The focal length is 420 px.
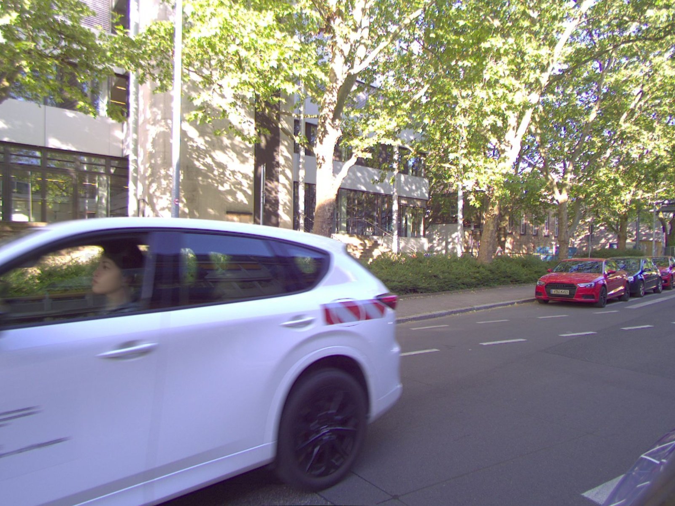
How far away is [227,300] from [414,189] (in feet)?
103

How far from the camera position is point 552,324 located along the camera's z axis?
29.5 ft

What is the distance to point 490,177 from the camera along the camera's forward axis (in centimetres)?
1514

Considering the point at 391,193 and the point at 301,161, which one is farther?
the point at 391,193

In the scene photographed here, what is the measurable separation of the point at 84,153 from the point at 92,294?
59.8ft

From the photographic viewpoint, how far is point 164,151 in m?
16.2

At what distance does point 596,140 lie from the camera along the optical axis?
30.7 m

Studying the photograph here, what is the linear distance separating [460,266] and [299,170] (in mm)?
9554

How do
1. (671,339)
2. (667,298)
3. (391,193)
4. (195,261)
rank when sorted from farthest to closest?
(391,193) > (667,298) > (671,339) > (195,261)

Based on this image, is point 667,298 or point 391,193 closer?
point 667,298

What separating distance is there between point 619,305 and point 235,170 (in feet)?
47.2

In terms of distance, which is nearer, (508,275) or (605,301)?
(605,301)

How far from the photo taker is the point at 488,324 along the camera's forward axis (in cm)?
912

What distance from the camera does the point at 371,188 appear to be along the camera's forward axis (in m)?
30.4

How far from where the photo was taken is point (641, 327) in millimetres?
8758

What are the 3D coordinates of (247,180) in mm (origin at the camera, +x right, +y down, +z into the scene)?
(-3943, -3041, 18134)

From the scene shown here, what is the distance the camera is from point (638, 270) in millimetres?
15844

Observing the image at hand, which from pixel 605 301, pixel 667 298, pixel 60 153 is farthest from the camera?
pixel 60 153

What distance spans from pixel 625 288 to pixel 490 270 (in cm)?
421

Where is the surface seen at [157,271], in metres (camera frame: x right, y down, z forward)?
(-1.08, 0.11, 2.46)

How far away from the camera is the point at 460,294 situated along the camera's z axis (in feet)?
45.1

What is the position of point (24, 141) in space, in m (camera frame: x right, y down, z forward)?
(-12.84, -4.42, 16.53)

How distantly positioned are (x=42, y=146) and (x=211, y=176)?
7439 millimetres
